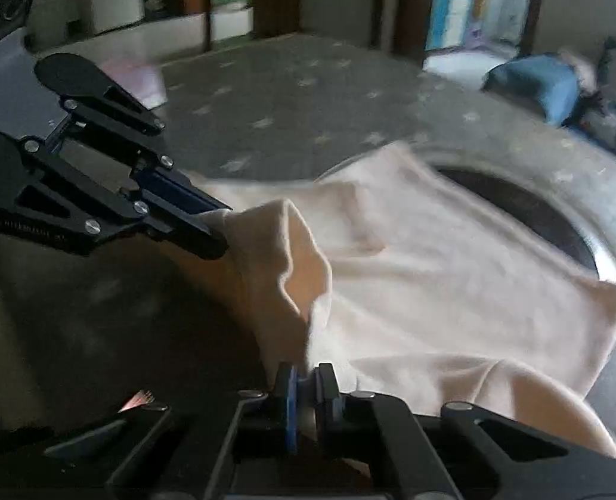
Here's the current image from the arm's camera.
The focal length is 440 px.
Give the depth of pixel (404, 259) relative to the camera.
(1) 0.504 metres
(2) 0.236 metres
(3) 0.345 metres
(3) 0.345 metres
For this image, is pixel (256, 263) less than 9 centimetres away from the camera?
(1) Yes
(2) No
(2) No
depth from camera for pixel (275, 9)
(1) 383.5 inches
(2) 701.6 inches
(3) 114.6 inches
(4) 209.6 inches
(3) 114.6 inches
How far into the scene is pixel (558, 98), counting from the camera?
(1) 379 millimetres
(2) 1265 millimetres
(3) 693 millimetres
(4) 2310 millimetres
(2) 1265 millimetres
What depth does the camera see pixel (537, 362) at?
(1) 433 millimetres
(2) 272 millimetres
(2) 272 millimetres
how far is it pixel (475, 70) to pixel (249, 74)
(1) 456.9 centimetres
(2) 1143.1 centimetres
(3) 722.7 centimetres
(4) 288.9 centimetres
(4) 288.9 centimetres
